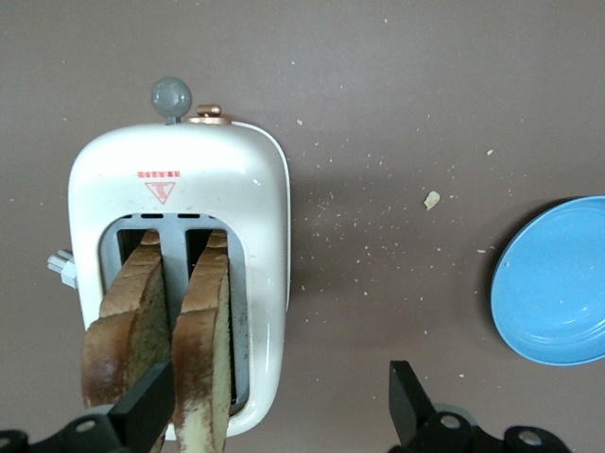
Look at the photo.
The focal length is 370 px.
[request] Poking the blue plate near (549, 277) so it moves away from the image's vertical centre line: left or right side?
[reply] Left
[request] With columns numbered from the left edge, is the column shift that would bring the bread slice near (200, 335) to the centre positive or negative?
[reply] Positive
